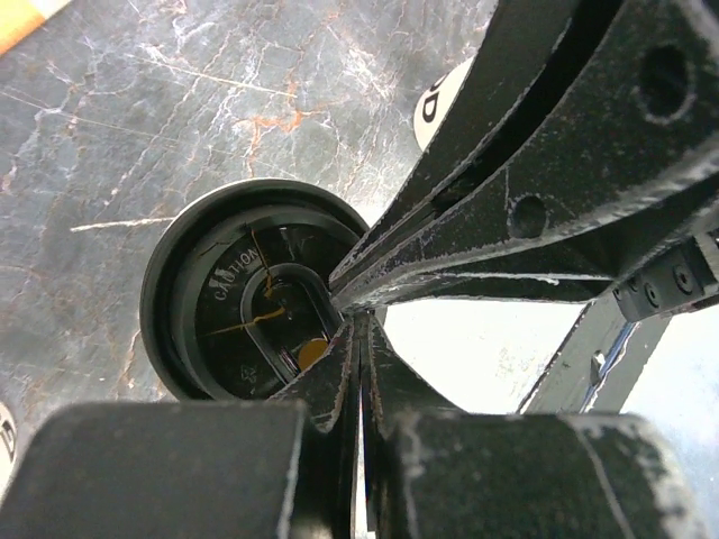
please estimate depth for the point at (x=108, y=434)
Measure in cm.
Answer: 3.3 cm
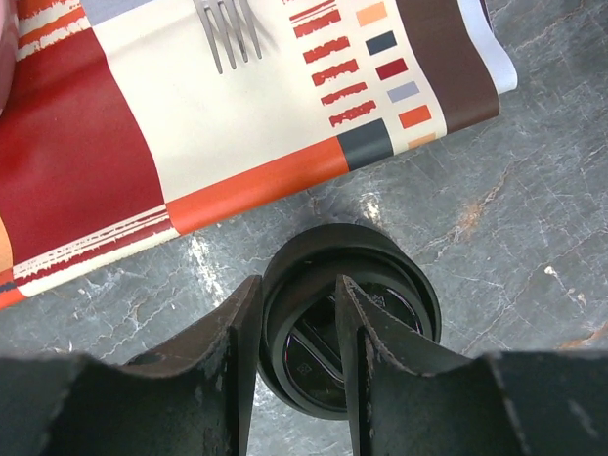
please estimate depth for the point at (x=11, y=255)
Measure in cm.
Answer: 20.5 cm
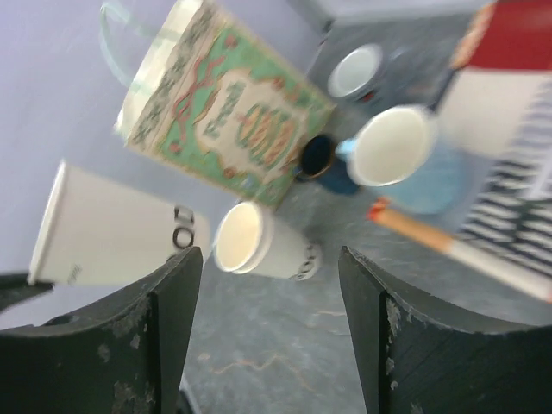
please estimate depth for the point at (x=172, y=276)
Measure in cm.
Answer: 10.8 cm
